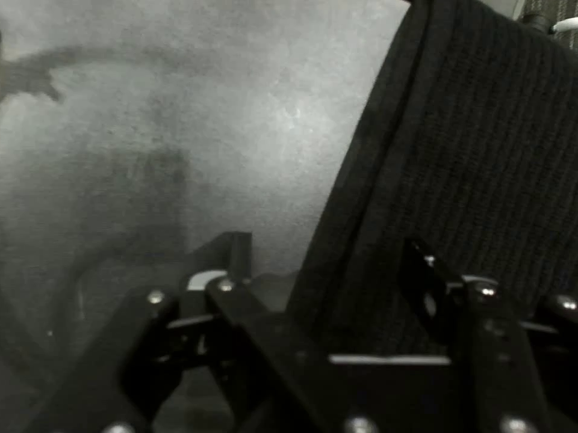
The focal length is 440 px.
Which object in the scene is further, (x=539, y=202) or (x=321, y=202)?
(x=539, y=202)

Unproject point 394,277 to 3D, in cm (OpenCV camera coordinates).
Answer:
(4.2, 2.4, 18.0)

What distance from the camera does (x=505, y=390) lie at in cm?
8.1

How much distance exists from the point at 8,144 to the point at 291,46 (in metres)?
0.106

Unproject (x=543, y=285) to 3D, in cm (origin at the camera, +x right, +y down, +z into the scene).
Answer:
(11.1, 3.0, 20.4)

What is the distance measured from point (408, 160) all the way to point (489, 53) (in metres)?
0.055

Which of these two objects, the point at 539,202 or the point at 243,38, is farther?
the point at 539,202

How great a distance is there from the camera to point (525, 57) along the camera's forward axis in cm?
18.9

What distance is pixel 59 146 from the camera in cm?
14.7

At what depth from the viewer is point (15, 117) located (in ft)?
0.466

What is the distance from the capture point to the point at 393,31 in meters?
0.178

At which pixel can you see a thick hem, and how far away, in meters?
(363, 174), 0.175 meters

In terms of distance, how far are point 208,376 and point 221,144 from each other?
90 mm

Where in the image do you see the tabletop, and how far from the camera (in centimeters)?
(227, 138), 16.3 centimeters

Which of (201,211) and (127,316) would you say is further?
(201,211)

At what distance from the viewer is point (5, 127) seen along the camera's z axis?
0.464 feet

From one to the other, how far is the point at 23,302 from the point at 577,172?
22.7 centimetres

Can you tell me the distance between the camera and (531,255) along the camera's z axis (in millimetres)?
200

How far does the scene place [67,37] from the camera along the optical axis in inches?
5.68
